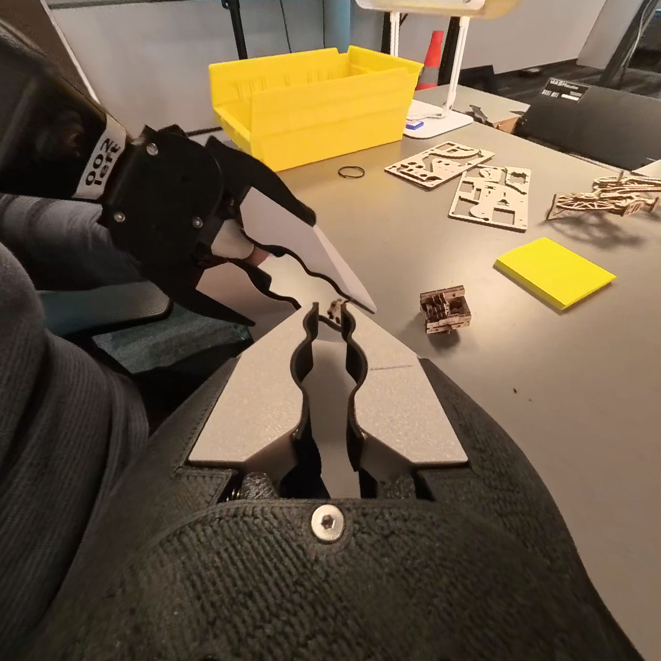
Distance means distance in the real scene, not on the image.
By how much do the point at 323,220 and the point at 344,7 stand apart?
265.2 cm

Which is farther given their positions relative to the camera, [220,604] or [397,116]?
[397,116]

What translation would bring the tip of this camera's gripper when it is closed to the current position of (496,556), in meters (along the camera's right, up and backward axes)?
(0.028, -0.051, 0.107)

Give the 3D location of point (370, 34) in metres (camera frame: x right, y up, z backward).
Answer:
(0.311, 2.313, -2.170)

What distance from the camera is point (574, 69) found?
3.488m

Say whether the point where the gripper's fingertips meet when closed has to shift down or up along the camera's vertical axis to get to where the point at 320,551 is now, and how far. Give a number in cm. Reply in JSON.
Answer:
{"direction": "down", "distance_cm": 5.1}

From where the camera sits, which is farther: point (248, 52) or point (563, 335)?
point (248, 52)

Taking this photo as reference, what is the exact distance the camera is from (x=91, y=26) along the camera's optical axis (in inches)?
68.02

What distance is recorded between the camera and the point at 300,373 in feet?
0.344

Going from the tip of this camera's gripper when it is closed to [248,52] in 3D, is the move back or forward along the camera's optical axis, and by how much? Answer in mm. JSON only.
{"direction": "forward", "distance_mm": 1963}

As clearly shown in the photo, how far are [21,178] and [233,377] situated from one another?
0.093 meters

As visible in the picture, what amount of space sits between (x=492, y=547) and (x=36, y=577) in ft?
0.789

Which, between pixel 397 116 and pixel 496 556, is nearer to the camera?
pixel 496 556

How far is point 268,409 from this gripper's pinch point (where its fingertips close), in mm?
86

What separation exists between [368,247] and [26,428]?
320 mm

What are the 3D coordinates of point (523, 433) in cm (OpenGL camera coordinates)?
(13.2, -7.0, -18.9)

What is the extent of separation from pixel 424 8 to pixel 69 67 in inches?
95.98

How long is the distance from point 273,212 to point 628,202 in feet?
1.263

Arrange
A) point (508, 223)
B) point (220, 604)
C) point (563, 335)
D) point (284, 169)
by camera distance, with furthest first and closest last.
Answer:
1. point (284, 169)
2. point (508, 223)
3. point (563, 335)
4. point (220, 604)

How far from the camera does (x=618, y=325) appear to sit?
243 mm

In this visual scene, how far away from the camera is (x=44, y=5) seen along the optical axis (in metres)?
1.563

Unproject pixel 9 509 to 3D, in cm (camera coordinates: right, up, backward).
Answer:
(-18.0, -10.0, -15.5)

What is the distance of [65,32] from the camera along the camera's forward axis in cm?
169.7

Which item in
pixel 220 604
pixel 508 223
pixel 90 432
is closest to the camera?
pixel 220 604

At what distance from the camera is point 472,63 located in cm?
301.2

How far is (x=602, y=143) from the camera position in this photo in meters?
0.489

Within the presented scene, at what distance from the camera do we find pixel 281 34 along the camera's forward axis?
7.021ft
